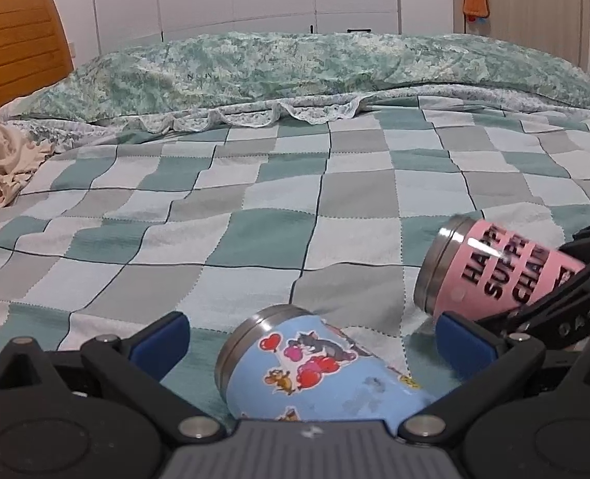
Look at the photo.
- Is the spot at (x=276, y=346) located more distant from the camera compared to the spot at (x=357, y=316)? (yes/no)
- no
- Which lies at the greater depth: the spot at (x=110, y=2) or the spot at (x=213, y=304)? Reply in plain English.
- Of the spot at (x=110, y=2) and the spot at (x=213, y=304), the one sitting further away is the spot at (x=110, y=2).
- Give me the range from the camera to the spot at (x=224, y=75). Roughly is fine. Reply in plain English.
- Measured from the camera, the spot at (x=224, y=75) is 0.95 meters away.
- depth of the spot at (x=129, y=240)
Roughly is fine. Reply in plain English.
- From the viewpoint of this photo, the spot at (x=129, y=240) is 0.45 meters away.
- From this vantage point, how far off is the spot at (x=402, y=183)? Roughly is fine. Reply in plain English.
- The spot at (x=402, y=183) is at a depth of 0.51 meters.
